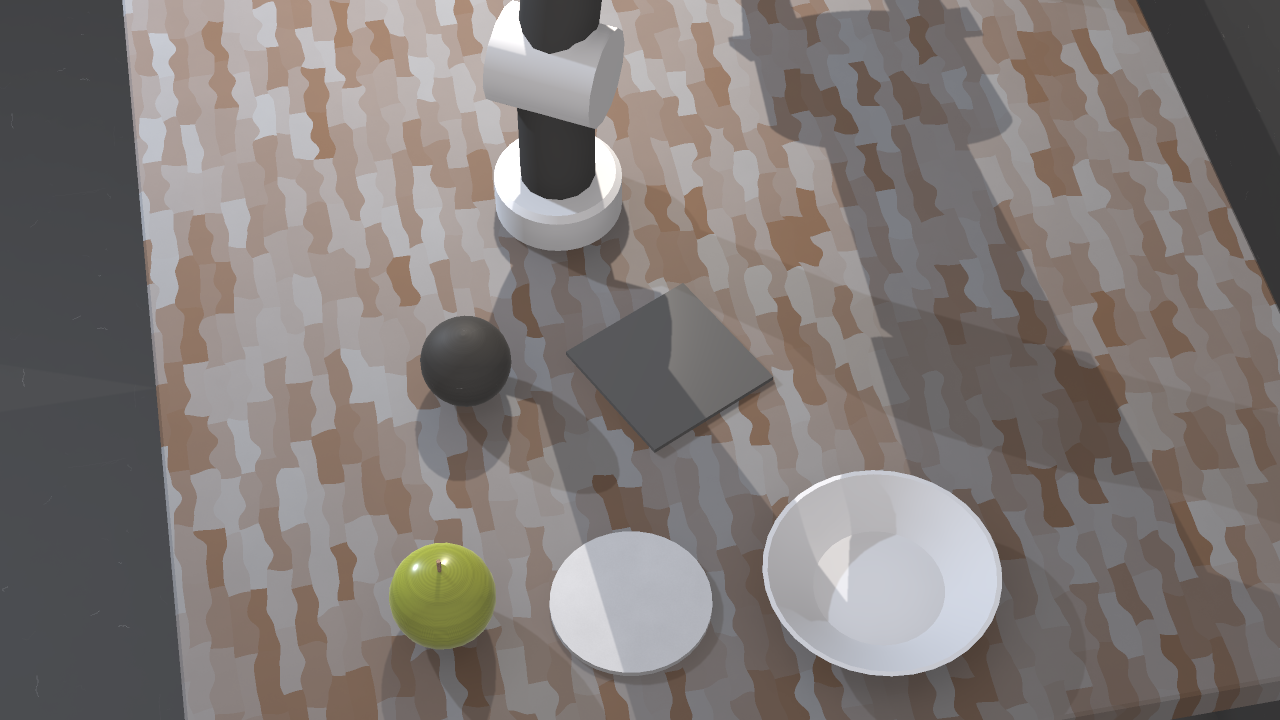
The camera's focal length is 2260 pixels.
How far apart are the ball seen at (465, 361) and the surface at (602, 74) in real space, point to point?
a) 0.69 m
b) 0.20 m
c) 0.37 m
b
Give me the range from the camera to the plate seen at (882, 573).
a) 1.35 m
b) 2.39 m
a
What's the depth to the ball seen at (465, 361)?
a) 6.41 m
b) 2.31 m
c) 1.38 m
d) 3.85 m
c
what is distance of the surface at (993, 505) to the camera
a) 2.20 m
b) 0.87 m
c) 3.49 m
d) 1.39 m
d
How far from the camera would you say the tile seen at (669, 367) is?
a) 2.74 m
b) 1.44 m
b
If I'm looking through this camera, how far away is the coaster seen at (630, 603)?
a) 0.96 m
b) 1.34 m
b
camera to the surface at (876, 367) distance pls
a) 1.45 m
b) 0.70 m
a
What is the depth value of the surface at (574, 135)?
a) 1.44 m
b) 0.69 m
a
